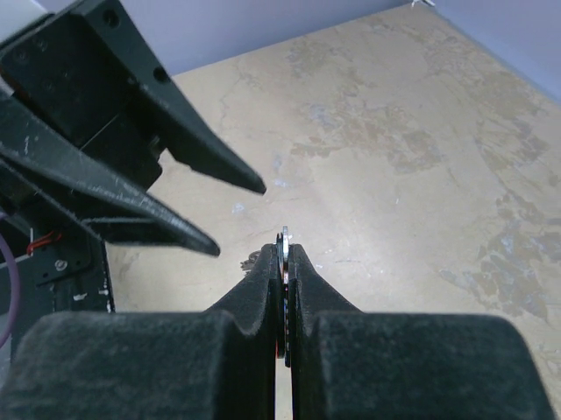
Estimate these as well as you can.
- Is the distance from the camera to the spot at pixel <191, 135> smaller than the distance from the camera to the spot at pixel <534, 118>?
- yes
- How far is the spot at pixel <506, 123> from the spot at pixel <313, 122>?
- about 11.6 inches
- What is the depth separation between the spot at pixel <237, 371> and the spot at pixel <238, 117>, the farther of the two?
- about 20.7 inches
